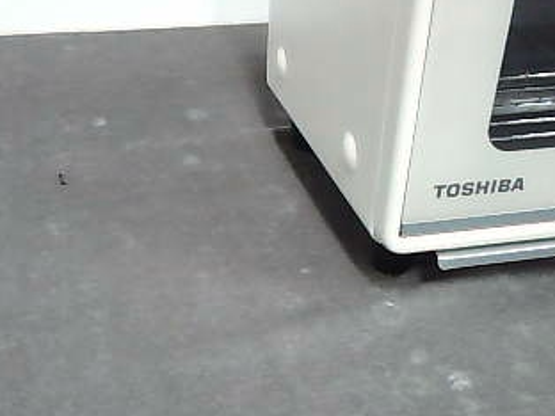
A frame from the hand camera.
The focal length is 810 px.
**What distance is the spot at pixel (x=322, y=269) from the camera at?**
Close to 0.389 meters.

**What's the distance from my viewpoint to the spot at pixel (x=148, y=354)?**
It's 0.327 meters away.

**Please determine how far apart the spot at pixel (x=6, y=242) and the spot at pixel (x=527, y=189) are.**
Somewhere around 0.248 meters.

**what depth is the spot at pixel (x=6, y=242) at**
Roughly 0.398 meters from the viewpoint.

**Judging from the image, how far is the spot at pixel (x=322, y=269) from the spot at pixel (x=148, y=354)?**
approx 0.102 meters

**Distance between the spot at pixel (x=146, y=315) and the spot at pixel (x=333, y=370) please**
Around 0.087 meters.

